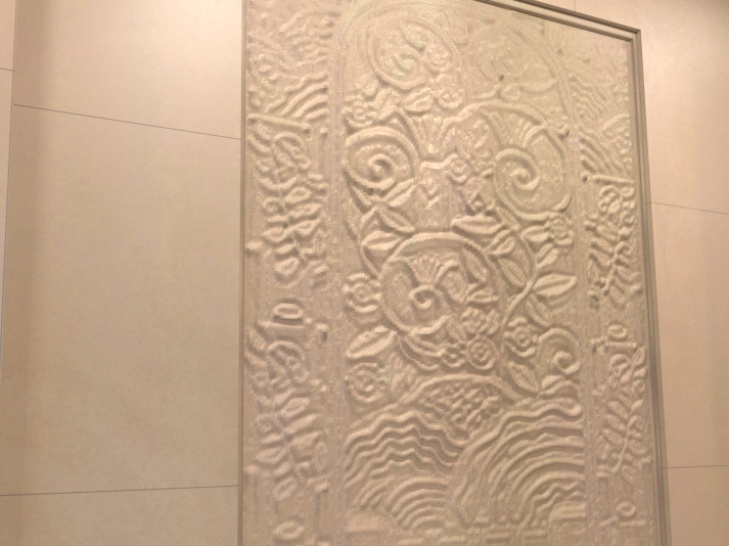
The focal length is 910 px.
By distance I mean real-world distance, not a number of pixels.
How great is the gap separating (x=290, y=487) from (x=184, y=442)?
0.23 meters

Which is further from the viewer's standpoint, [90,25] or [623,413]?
[623,413]

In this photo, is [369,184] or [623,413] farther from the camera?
[623,413]

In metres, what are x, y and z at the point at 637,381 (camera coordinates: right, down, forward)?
(0.65, 0.26, 2.15)

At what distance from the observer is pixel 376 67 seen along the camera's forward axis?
1.93 metres

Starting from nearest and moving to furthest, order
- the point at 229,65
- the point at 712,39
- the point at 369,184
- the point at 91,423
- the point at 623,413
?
1. the point at 91,423
2. the point at 229,65
3. the point at 369,184
4. the point at 623,413
5. the point at 712,39

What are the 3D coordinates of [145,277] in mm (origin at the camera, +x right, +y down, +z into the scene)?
(-382, 8, 1580)

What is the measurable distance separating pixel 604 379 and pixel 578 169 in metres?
0.50

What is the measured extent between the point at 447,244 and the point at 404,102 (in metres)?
0.32

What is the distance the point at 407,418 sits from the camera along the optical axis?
1823 millimetres

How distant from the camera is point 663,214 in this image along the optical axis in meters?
2.24

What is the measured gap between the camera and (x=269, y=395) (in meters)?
1.69

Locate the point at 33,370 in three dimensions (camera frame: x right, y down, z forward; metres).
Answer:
(-0.54, 0.16, 1.46)

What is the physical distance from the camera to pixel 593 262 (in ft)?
7.03

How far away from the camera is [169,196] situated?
1625mm

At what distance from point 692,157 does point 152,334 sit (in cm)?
148

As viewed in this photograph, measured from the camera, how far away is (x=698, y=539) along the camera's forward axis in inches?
84.0

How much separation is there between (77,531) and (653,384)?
136cm

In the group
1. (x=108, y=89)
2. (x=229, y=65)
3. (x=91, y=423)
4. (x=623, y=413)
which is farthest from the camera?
(x=623, y=413)

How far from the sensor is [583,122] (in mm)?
2198

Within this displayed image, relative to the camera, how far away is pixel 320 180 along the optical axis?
71.3 inches

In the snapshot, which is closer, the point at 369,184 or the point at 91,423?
the point at 91,423

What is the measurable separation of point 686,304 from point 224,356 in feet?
3.97
